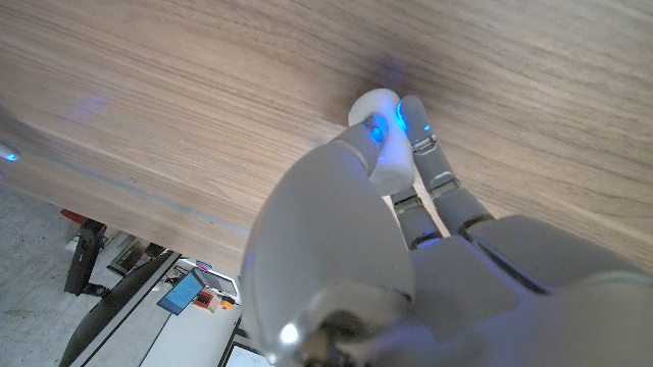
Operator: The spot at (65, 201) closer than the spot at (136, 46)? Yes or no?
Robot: No.
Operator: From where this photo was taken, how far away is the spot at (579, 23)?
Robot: Approximately 10.0 centimeters.
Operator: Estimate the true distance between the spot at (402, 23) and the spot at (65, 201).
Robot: It's about 76.0 centimeters.
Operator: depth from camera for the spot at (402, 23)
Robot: The depth is 11.7 centimeters.
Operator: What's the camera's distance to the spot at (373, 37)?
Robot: Roughly 12.5 centimeters from the viewpoint.
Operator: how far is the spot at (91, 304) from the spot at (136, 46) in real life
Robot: Roughly 153.6 centimeters.
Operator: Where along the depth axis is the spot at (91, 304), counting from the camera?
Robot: Roughly 113.0 centimeters.
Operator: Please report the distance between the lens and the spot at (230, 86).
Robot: Somewhere near 17.4 centimeters.
